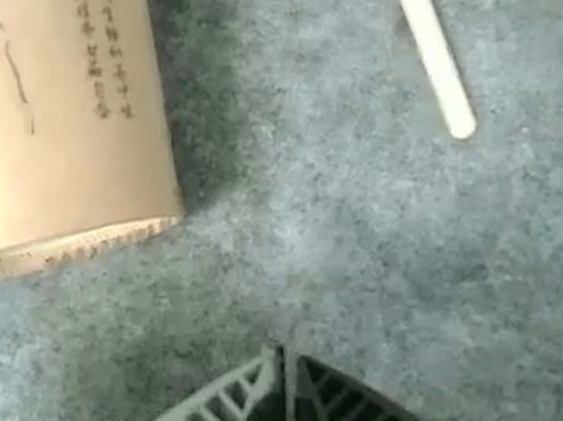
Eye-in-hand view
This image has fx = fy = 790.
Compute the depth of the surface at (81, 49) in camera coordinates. 12.6 cm
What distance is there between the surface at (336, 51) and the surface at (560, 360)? 7.5 cm
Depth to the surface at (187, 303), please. 16.1 cm
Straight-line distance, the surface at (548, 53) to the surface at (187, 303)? 8.6 cm
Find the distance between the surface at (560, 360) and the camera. 14.2 cm
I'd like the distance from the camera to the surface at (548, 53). 15.0 cm
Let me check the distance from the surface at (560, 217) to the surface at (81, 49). 8.9 cm
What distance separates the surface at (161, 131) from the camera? 14.0 cm
